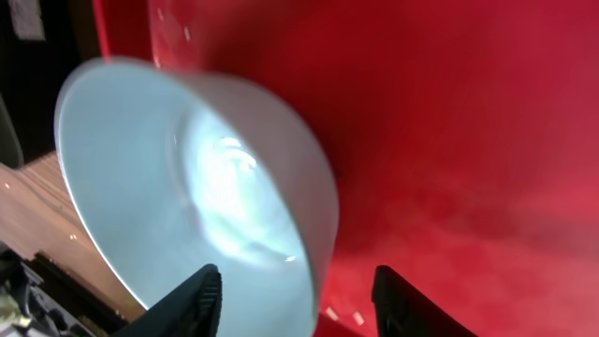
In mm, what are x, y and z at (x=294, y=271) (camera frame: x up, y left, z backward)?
(-48, 1, -140)

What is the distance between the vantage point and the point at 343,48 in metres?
0.098

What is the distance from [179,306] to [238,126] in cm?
4.4

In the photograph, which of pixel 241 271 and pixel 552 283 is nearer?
pixel 552 283

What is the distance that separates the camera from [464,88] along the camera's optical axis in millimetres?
86

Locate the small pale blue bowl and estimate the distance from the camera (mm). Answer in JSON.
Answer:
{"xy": [187, 178], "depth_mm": 153}

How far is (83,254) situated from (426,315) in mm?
327

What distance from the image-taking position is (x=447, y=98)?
0.294 feet

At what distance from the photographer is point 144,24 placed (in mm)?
132

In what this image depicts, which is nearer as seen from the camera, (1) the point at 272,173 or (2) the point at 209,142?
(1) the point at 272,173

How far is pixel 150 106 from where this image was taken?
4.60 inches

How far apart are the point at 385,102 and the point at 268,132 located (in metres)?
0.040

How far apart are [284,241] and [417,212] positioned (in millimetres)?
62

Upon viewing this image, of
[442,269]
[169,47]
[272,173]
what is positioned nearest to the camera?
[272,173]

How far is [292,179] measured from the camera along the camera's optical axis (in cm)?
8.3

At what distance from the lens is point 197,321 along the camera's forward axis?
0.075 metres

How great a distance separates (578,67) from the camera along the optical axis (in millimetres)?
73

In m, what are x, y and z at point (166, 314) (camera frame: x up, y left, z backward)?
(-0.030, 0.027, -0.063)
